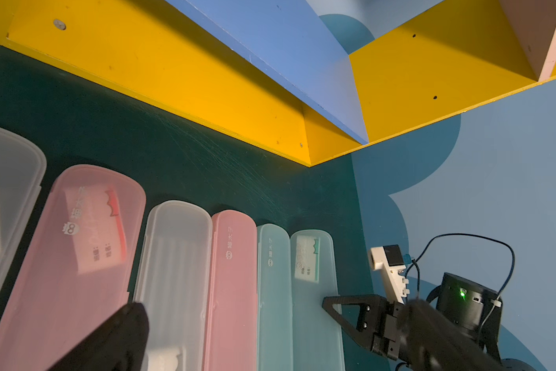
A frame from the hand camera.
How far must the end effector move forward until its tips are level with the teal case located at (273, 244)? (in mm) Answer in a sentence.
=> The fingertips would draw level with the teal case located at (273, 244) after a forward move of 239 millimetres.
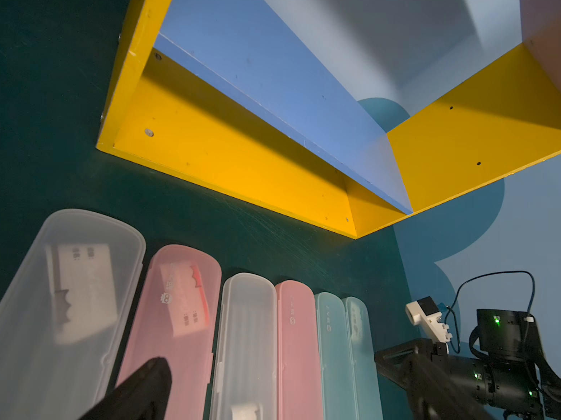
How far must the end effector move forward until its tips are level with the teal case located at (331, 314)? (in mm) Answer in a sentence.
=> The fingertips would draw level with the teal case located at (331, 314) after a forward move of 227 millimetres.
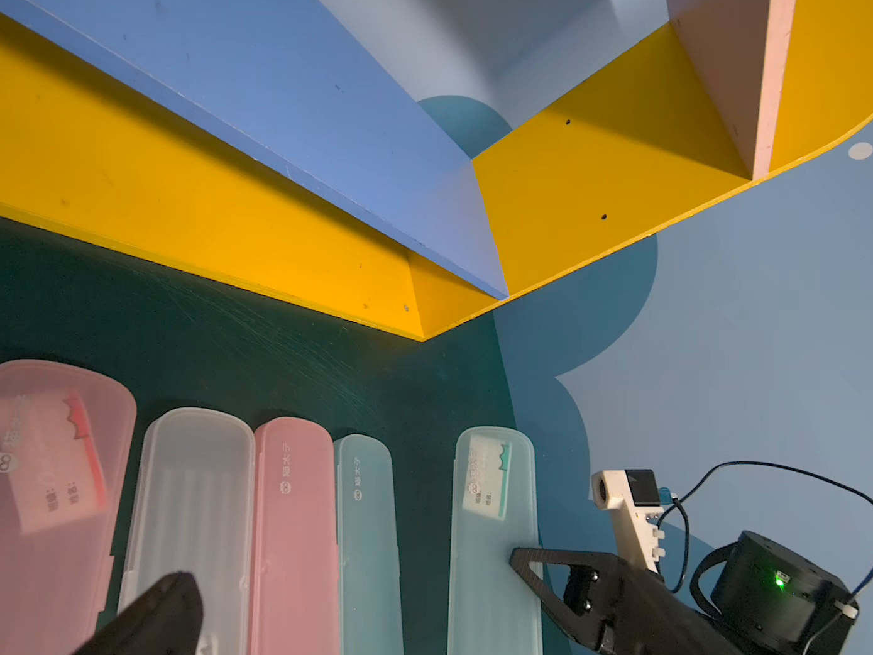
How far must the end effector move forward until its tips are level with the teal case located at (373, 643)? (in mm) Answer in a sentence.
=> The fingertips would draw level with the teal case located at (373, 643) after a forward move of 144 millimetres.
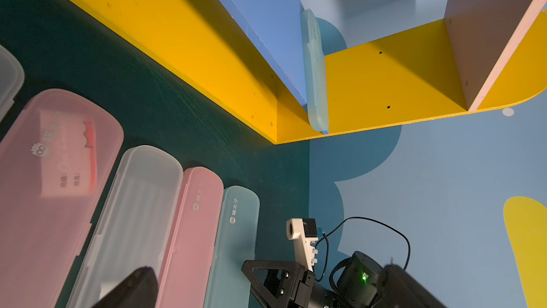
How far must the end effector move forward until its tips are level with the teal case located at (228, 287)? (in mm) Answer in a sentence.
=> The fingertips would draw level with the teal case located at (228, 287) after a forward move of 157 millimetres.
